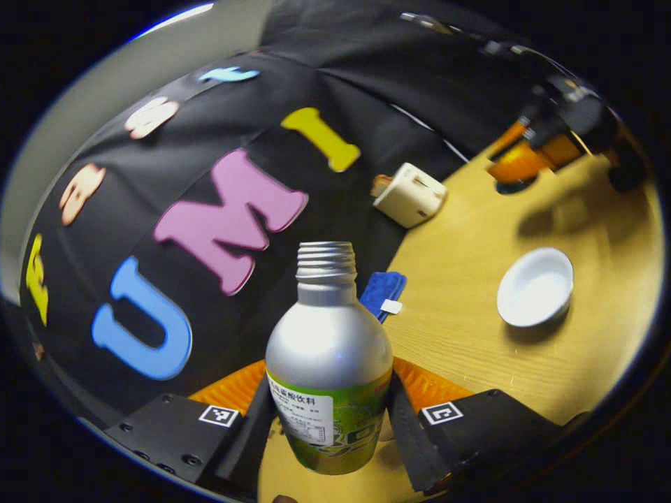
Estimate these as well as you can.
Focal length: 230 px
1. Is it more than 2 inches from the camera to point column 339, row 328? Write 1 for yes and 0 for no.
1
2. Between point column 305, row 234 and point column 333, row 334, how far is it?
21.6 inches
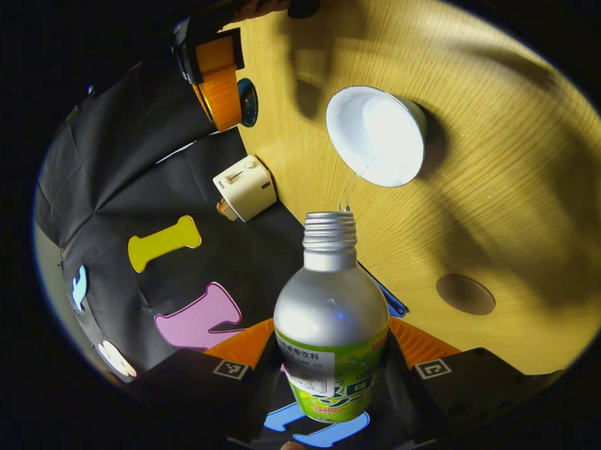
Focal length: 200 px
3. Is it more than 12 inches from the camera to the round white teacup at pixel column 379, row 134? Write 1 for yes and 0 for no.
0
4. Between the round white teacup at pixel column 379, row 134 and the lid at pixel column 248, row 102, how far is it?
5.1 inches
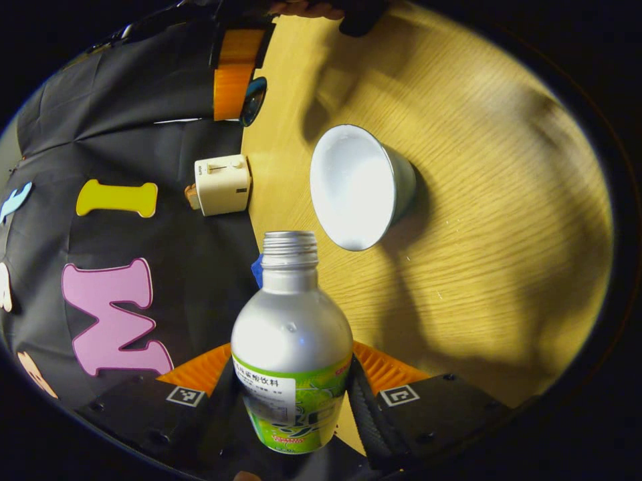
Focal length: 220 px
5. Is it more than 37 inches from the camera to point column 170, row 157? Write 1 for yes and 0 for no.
0
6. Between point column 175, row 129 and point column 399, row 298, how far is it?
32.7 inches
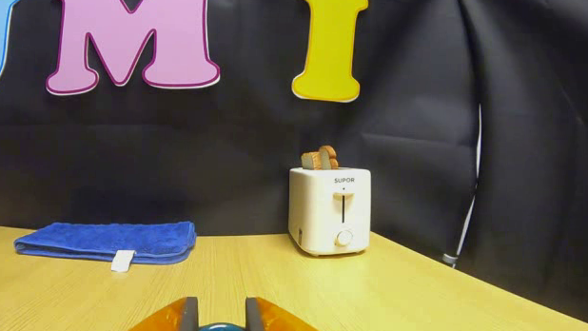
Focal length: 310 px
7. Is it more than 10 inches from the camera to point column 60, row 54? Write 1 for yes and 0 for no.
1
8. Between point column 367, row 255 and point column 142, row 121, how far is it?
21.9 inches
